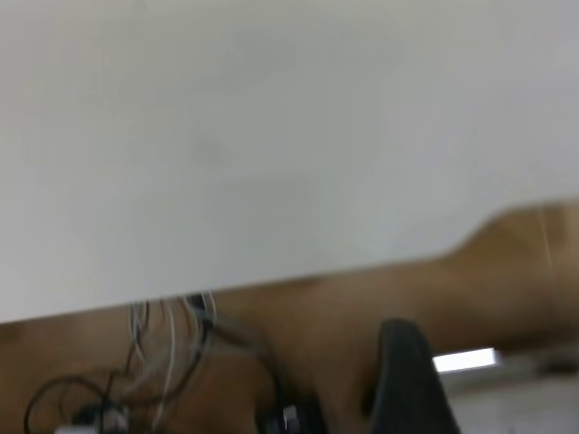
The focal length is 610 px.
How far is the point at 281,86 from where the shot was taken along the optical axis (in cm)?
44.6

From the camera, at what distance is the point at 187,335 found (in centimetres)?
46.6

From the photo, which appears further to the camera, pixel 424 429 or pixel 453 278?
pixel 453 278

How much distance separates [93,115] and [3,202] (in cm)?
9.0

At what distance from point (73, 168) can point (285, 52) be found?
0.574ft

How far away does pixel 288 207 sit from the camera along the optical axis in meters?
0.441

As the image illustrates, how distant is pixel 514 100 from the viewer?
442mm

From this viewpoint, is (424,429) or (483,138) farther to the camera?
(483,138)

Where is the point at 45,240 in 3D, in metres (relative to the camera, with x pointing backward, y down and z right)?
(-0.443, 0.017, -0.174)

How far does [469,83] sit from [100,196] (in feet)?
0.909

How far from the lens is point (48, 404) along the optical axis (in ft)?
1.530

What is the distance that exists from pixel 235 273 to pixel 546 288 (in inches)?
9.27

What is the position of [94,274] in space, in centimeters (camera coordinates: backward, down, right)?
(-44.1, 4.1, -13.9)

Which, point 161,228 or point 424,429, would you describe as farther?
point 161,228

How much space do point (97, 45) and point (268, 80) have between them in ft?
0.416

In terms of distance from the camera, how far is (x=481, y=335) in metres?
0.459

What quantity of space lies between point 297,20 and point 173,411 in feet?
0.997

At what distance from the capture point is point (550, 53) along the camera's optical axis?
44.3cm

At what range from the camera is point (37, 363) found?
0.470 m

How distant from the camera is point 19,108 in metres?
0.449

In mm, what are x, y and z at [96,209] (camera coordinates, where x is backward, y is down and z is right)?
(-444, -5, -139)
